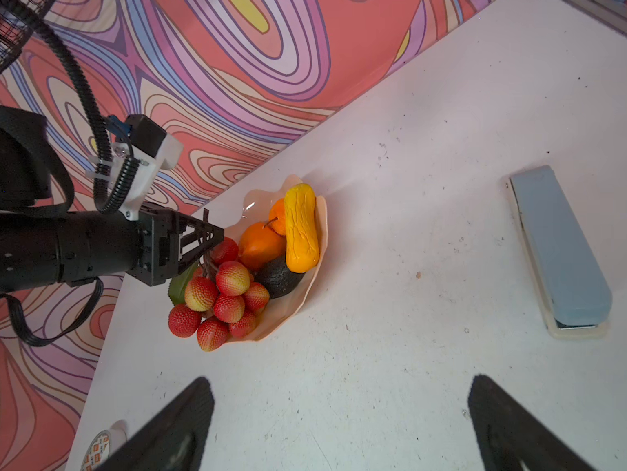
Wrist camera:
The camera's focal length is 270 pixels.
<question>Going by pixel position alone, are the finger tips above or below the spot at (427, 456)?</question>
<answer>above</answer>
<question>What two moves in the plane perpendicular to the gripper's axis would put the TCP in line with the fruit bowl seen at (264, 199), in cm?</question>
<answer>left 12, down 8</answer>
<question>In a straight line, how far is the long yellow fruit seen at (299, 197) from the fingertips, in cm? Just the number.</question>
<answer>32</answer>
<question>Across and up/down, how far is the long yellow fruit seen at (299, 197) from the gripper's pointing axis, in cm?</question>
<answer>left 5, down 5</answer>
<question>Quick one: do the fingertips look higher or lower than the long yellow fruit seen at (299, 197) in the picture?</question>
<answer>lower</answer>
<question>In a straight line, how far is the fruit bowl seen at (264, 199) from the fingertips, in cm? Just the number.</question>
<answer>42</answer>
